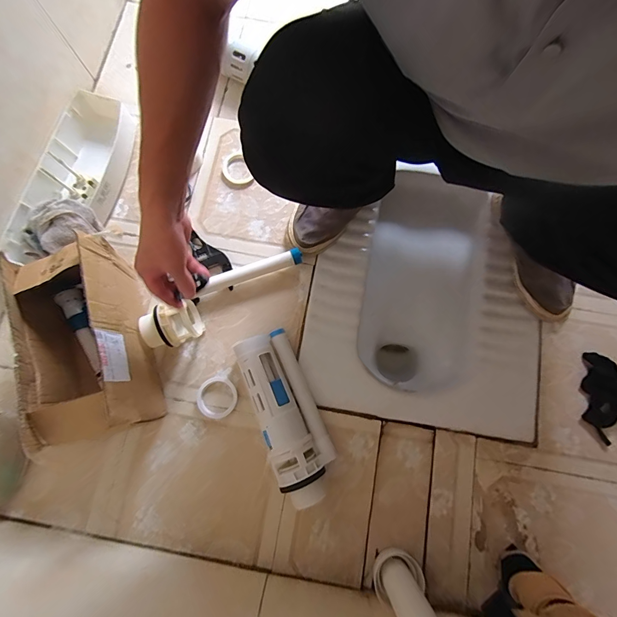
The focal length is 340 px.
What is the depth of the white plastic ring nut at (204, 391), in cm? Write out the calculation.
Edge pixels: (217, 374), (217, 420)
True size ≈ 8.4 cm
Size in the image = 420 - 374 = 46 px
Depth = focal length × true size / size in the image = 340 × 8.4 / 46 = 62.1 cm
